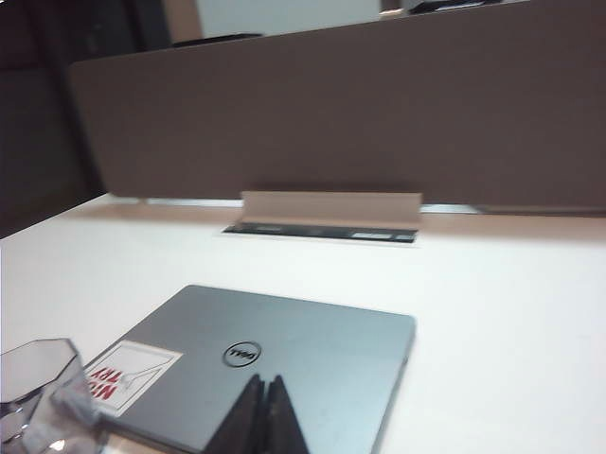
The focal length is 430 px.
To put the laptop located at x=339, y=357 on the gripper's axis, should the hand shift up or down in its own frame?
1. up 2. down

2

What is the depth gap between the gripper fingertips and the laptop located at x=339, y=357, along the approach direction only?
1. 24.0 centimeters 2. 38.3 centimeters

1

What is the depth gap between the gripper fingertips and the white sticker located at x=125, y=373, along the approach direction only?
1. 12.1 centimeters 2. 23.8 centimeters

2

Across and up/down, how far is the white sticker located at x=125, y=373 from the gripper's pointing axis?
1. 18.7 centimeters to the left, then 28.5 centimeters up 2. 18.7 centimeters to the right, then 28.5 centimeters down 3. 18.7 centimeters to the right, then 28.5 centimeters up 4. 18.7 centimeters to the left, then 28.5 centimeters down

4

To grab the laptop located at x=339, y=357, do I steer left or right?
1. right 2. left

1

